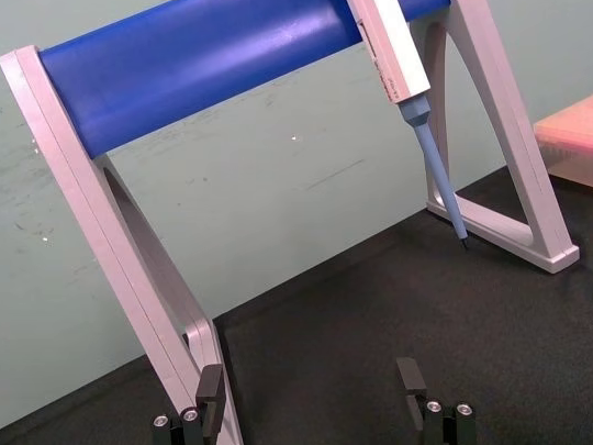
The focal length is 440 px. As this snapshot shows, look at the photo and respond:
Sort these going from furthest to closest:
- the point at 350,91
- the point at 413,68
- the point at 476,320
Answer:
the point at 350,91 > the point at 476,320 > the point at 413,68

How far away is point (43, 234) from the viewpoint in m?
0.627

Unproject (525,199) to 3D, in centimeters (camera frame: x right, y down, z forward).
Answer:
(15.8, -1.6, 30.0)

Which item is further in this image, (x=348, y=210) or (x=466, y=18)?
(x=348, y=210)

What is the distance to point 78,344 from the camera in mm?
717

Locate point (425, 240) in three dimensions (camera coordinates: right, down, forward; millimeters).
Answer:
(120, 16, 407)

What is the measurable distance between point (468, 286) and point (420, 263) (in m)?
0.052

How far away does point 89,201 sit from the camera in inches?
9.99

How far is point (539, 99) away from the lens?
2.525 feet

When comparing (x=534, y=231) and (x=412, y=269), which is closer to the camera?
(x=534, y=231)

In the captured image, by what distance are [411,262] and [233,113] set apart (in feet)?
1.198

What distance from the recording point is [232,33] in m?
0.257

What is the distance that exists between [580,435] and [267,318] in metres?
0.248

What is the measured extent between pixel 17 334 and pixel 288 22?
0.682 metres

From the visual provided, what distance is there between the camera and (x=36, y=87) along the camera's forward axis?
240mm

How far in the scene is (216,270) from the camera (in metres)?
0.728

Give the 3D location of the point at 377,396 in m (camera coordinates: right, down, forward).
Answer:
(0.053, 0.113, 0.286)

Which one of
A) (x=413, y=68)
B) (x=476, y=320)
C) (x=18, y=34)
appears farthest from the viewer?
(x=18, y=34)

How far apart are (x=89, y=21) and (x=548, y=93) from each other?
75.2 centimetres

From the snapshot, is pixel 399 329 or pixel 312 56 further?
pixel 399 329

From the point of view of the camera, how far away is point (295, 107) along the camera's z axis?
0.651 metres

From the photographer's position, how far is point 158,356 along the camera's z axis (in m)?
0.273

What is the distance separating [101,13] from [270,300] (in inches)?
16.81
